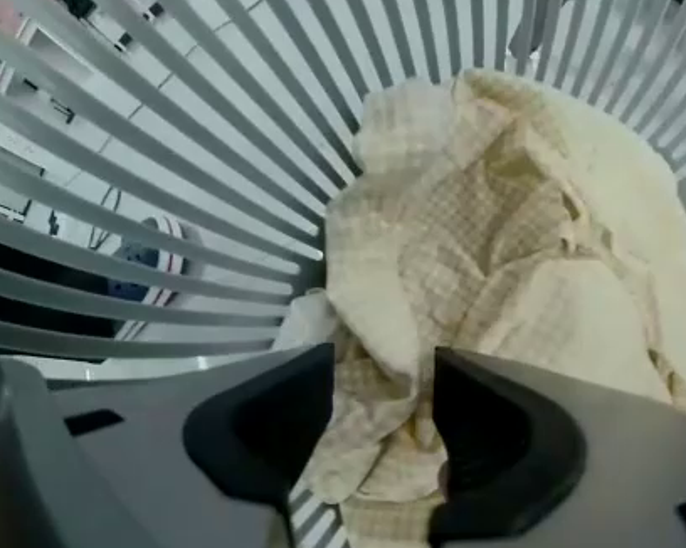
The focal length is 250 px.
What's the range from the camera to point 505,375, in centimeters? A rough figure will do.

7 centimeters

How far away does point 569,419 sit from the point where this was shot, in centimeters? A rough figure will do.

4 centimeters

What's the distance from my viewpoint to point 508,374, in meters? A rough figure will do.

0.07 meters

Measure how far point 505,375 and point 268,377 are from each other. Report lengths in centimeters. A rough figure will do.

7 centimeters

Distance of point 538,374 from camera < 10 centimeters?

yes

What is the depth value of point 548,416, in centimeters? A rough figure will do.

5 centimeters

